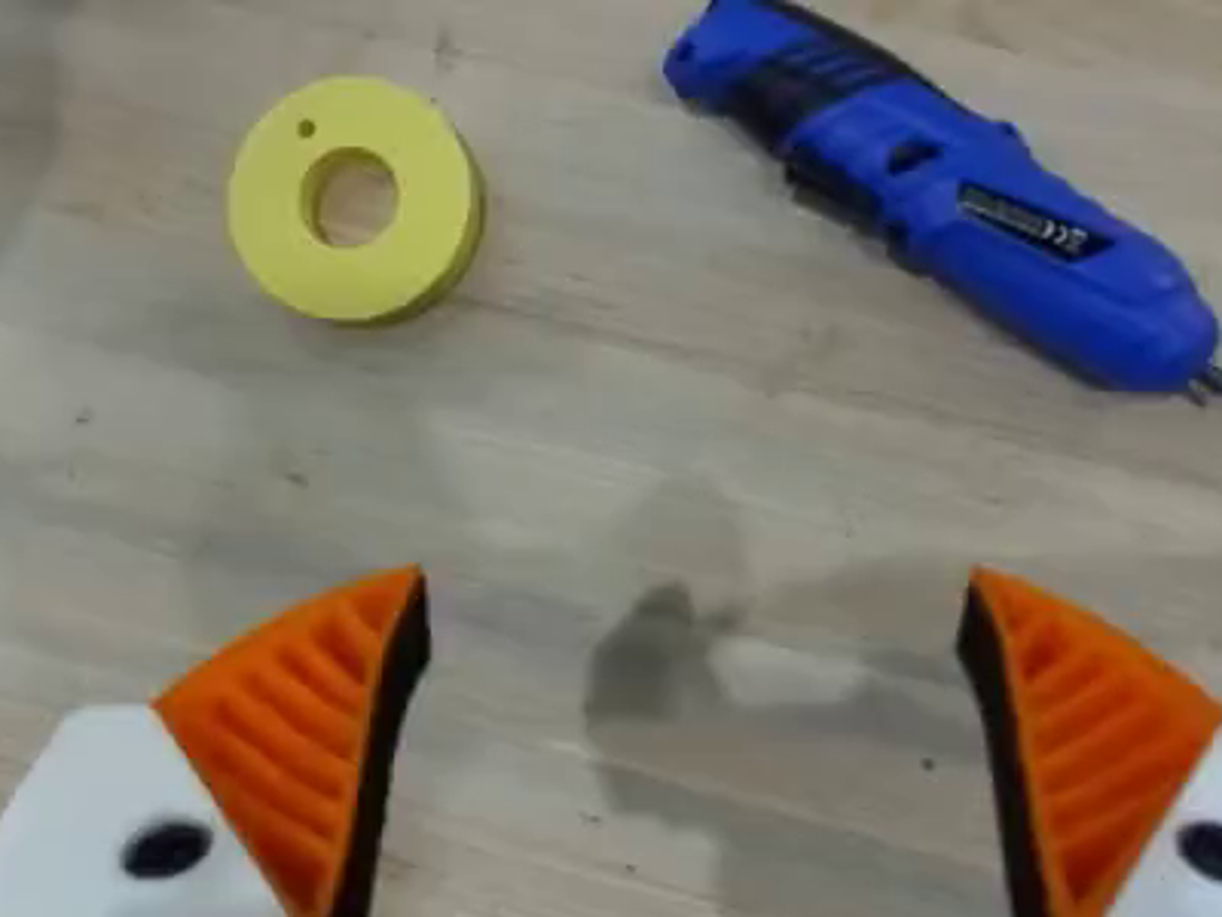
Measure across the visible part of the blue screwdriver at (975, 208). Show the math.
True span ≈ 5.4 cm
Edges: (930, 277), (1022, 137)
Span in pixels = sqrt((1022 - 930)^2 + (277 - 137)^2) = 168 px
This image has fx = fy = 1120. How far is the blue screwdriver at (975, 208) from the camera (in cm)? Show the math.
Distance from the camera = focal length * true span / span in pixels = 1120 * 5.4 / 168 = 36.0 cm
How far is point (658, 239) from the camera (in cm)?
41.1
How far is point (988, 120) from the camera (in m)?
0.372
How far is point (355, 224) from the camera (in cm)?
41.6
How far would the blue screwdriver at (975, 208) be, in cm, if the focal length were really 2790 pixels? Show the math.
Distance from the camera = focal length * true span / span in pixels = 2790 * 5.4 / 168 = 89.7 cm
